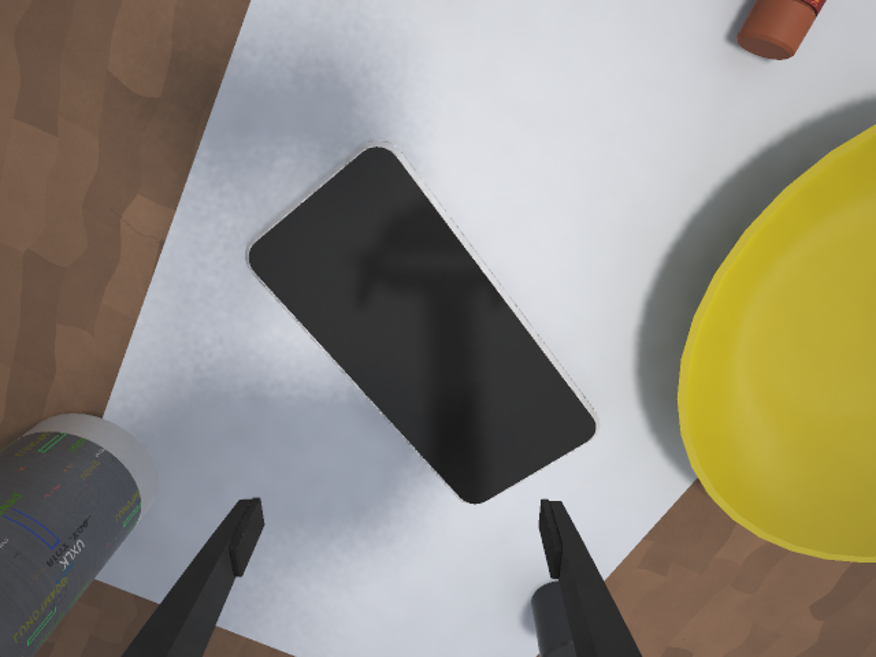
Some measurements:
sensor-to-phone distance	20.7 cm.
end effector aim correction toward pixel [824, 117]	14.6 cm to the right; 9.5 cm up.
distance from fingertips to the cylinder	15.7 cm.
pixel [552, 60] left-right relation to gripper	Right.
